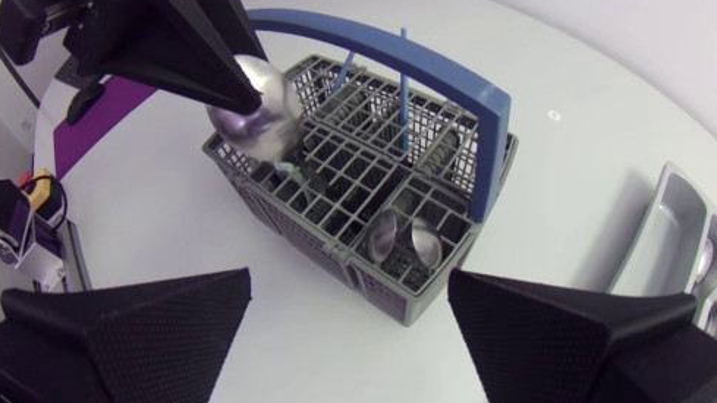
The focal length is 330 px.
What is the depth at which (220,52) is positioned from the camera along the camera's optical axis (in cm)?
11.1

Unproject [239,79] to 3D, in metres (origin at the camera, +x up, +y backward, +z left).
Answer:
(0.047, -0.119, 0.046)

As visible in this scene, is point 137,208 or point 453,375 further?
point 137,208

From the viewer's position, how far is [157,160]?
1.418ft

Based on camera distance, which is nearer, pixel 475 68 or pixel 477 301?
pixel 477 301

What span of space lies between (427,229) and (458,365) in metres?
0.157

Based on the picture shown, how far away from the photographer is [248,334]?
29.3 centimetres

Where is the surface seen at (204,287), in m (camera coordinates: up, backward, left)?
(-0.021, -0.072, 0.037)

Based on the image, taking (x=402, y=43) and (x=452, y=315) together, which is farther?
(x=452, y=315)

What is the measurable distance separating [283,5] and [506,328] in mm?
776

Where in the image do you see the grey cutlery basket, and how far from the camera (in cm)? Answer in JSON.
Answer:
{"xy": [323, 185], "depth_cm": 22.6}

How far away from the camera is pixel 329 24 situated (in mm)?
161

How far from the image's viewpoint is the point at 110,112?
1.735 ft

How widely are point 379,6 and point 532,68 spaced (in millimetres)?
329

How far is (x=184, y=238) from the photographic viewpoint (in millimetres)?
357

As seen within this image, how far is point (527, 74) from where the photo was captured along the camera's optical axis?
44.2 centimetres

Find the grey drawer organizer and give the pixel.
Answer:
(673, 223)

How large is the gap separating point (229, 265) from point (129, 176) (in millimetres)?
255

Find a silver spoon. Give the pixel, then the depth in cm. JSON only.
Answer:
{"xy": [277, 132], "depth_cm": 14.9}

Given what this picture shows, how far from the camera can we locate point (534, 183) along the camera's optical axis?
0.343 m
